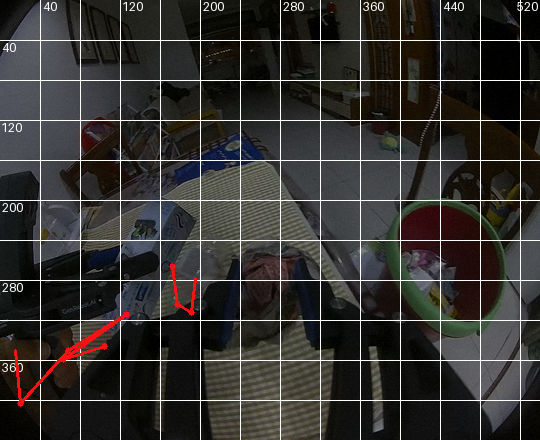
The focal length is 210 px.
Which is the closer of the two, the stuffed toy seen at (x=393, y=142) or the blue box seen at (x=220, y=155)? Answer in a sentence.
From the camera's viewpoint, the closer of the stuffed toy seen at (x=393, y=142) and the blue box seen at (x=220, y=155) is the blue box.
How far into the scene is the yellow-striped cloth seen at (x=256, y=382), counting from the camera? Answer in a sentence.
The distance from the camera to the yellow-striped cloth seen at (x=256, y=382) is 0.20 metres.
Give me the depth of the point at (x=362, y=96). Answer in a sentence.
The point at (x=362, y=96) sits 2.07 metres from the camera.
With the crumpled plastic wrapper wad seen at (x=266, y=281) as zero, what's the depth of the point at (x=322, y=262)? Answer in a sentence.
From the camera, the point at (x=322, y=262) is more distant than the crumpled plastic wrapper wad seen at (x=266, y=281) by 0.20 metres.
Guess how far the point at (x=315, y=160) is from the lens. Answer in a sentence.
The estimated depth of the point at (x=315, y=160) from the camera is 1.88 metres.
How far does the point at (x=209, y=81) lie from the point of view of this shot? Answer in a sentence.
The point at (x=209, y=81) has a depth from the camera of 4.73 metres.
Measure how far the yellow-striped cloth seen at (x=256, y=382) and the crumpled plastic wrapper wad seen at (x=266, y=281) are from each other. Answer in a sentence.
The distance from the yellow-striped cloth seen at (x=256, y=382) to the crumpled plastic wrapper wad seen at (x=266, y=281) is 0.20 metres.
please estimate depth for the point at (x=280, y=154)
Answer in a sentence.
The point at (x=280, y=154) is at a depth of 2.06 metres.
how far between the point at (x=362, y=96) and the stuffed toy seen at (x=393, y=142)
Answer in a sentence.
The straight-line distance between the point at (x=362, y=96) and the stuffed toy seen at (x=393, y=142) is 0.78 metres.
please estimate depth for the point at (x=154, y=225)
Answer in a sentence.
The depth of the point at (x=154, y=225) is 0.18 metres.
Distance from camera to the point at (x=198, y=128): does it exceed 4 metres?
no
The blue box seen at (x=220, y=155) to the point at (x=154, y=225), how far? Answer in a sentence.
As the crow flies, the blue box seen at (x=220, y=155) to the point at (x=154, y=225) is 0.49 metres.
